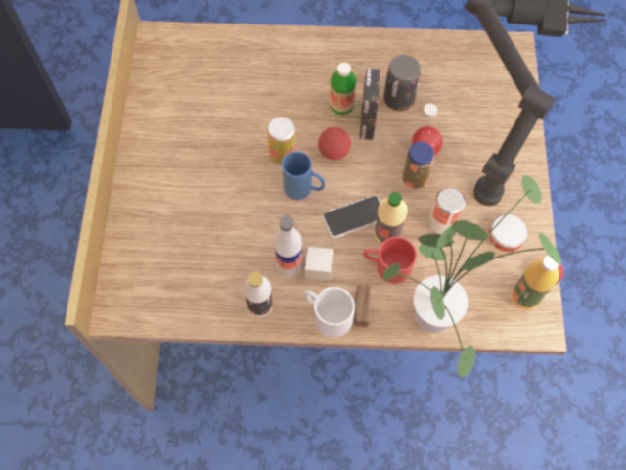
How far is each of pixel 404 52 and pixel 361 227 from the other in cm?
53.2

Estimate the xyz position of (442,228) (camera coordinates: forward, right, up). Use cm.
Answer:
(179.5, 30.2, 1.5)

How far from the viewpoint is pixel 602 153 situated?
281.9cm

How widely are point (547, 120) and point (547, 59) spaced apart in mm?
284

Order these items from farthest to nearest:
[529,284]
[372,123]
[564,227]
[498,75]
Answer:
1. [564,227]
2. [498,75]
3. [372,123]
4. [529,284]

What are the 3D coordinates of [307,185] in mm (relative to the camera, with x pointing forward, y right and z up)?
(1819, -13, 117)

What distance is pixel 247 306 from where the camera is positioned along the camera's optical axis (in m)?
1.726

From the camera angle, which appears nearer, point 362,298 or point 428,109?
point 362,298

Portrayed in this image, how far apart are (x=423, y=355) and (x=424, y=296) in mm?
896

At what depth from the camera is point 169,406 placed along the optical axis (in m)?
2.433

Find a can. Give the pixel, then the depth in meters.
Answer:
[281,138], 1.796 meters

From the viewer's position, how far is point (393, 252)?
1806 millimetres

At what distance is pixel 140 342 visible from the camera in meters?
2.230

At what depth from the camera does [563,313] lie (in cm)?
256.4

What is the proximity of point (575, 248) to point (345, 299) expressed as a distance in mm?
1267

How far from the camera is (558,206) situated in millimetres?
2729

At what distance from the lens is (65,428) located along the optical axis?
240.5 cm

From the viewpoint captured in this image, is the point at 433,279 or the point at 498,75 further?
the point at 498,75
